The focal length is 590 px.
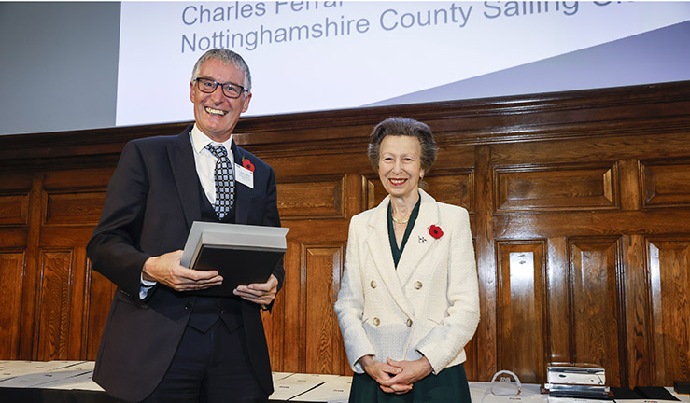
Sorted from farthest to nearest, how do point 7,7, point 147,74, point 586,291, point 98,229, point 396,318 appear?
point 7,7 > point 147,74 > point 586,291 > point 396,318 > point 98,229

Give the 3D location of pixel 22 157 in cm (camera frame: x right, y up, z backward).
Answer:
(-253, 35, -465)

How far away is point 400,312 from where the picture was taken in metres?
1.87

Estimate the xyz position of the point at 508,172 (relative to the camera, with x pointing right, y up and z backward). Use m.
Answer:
(1.05, 0.19, -3.81)

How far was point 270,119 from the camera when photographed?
4.15 m

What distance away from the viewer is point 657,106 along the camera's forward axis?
141 inches

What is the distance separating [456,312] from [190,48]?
3.14 metres

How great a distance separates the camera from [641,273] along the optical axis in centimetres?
353

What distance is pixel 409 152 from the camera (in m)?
1.98

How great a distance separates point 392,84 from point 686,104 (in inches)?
69.8

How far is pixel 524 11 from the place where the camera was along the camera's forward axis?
3678mm

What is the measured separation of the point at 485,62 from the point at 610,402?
208cm

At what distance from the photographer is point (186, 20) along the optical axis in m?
4.26

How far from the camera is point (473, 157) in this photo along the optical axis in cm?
387

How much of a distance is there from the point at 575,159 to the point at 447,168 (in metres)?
0.79

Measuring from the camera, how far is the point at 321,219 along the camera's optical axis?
4078 millimetres

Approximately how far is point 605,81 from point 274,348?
8.99 ft

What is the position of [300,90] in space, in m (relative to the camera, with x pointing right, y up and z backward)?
(-0.30, 0.76, -4.01)

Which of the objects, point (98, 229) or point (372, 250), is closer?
point (98, 229)

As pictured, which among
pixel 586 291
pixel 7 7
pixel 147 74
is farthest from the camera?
pixel 7 7

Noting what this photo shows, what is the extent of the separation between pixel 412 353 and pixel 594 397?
5.53 ft

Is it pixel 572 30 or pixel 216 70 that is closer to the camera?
pixel 216 70
